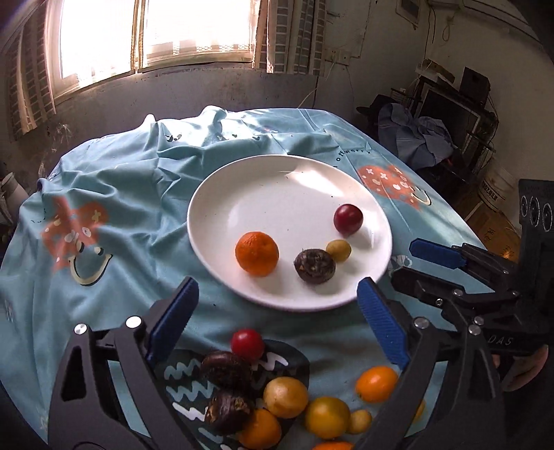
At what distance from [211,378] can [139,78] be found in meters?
1.071

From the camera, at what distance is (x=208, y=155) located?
1.090 ft

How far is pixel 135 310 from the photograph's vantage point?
16.5cm

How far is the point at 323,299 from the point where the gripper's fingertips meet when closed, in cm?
9.0

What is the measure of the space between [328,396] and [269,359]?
68 millimetres

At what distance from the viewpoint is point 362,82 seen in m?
1.047

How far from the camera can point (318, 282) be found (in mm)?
209

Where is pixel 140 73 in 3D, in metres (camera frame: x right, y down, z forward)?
(-0.605, -0.649, 0.625)

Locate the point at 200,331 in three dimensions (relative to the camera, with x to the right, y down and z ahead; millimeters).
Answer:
(-69, 101, 164)

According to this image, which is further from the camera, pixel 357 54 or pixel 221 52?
pixel 357 54

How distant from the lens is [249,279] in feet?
0.687

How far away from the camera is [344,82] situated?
1.024m

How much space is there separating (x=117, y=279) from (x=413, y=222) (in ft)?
1.392

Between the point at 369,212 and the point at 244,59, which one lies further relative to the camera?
the point at 244,59

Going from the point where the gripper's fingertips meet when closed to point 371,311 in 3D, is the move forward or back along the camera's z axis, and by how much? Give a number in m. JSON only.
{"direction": "back", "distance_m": 0.038}

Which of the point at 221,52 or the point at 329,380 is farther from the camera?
the point at 221,52

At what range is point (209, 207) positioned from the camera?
0.264m

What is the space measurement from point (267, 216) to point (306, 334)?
6.27 inches

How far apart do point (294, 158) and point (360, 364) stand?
12.28 inches

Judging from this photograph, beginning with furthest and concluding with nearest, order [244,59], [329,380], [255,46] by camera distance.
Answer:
1. [244,59]
2. [255,46]
3. [329,380]

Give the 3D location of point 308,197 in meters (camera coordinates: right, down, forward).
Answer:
(0.047, -0.034, 0.319)

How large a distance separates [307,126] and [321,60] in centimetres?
56.1

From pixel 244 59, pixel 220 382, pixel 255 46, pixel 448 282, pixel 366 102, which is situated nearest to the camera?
pixel 448 282

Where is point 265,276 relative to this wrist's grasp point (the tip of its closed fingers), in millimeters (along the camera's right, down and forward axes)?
(-12, 24, 86)

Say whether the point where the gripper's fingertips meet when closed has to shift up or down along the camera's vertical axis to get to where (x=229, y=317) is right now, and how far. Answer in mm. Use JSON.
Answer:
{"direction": "down", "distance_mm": 56}

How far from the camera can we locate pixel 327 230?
10.91 inches

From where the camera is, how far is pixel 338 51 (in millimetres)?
874
